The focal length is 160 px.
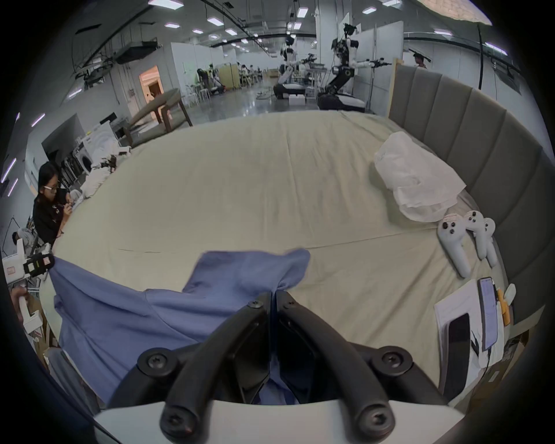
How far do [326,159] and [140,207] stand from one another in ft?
1.678

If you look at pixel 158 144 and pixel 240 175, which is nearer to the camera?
pixel 240 175

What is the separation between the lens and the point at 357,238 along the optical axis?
0.248 meters

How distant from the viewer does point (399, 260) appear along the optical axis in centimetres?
21.5

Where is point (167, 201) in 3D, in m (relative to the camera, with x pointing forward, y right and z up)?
(0.341, -0.269, 0.052)

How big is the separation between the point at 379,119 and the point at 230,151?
0.758m

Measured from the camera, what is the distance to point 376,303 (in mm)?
182

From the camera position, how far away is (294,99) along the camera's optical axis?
252.0 cm

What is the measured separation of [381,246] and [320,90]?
4274 mm

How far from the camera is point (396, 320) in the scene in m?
0.161

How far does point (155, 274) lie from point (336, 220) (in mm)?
333

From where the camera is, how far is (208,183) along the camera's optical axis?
36.4 centimetres

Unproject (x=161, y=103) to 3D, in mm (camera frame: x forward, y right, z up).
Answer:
(1101, -1186, 1220)

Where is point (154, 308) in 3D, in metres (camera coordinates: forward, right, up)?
(0.161, -0.167, -0.116)

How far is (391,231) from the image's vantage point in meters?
0.248

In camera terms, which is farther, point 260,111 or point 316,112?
point 260,111

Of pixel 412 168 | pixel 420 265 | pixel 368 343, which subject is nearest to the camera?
pixel 368 343

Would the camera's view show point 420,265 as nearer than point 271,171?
Yes

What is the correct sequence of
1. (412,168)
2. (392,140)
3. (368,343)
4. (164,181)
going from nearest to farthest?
1. (368,343)
2. (412,168)
3. (392,140)
4. (164,181)

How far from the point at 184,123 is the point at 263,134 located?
1.319 metres

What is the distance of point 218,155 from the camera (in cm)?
45.4

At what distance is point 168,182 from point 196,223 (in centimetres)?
21.7

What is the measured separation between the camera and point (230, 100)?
3.746 meters
